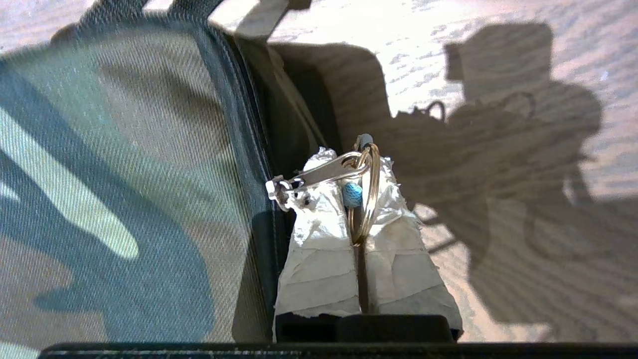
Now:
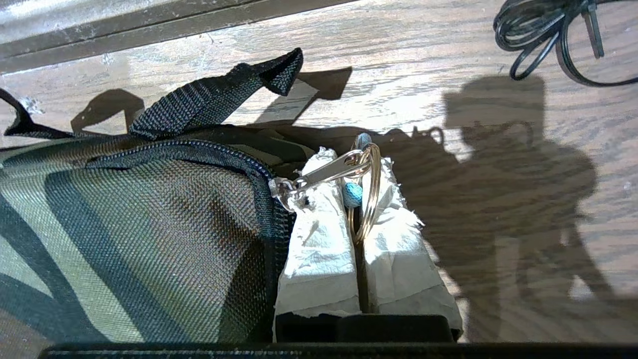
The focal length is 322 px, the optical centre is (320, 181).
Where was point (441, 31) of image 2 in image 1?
out of view
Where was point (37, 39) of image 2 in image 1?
out of view
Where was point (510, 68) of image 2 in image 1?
out of view
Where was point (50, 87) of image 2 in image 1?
out of view
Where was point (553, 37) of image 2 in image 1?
out of view
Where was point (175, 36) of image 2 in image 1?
out of view
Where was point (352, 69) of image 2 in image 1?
out of view
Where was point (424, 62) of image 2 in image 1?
out of view
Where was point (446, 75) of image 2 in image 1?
out of view
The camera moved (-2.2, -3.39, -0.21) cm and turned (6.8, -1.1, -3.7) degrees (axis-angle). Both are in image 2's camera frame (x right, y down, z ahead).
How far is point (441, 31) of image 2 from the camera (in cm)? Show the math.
Same point in image 1: out of view, so can't triangulate
Depth by eye ≈ 22.5 cm
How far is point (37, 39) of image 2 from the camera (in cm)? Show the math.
Same point in image 1: out of view, so can't triangulate
Depth by eye ≈ 29.5 cm
